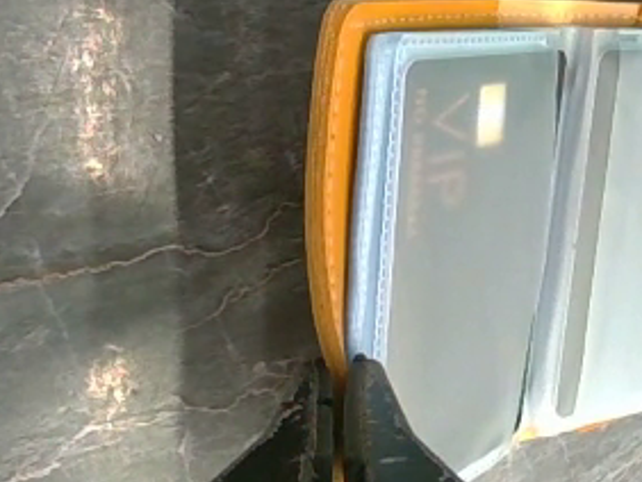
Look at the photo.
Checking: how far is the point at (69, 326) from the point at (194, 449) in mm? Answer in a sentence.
I get 37 mm.
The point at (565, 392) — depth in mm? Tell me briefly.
Somewhere near 199 mm.
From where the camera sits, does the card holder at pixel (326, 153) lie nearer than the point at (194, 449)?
Yes.
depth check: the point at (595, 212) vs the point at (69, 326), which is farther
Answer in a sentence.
The point at (595, 212) sits farther back.
